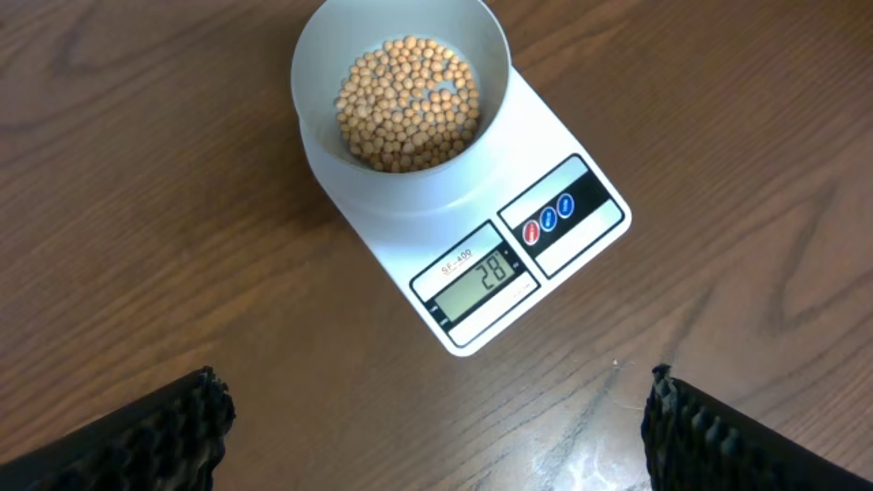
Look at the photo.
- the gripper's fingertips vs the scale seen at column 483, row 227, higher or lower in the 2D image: lower
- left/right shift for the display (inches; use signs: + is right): +1.4
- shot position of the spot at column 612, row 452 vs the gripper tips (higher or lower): lower
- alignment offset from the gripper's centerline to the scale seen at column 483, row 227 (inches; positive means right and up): +1.1, -1.7
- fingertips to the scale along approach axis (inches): 7.6
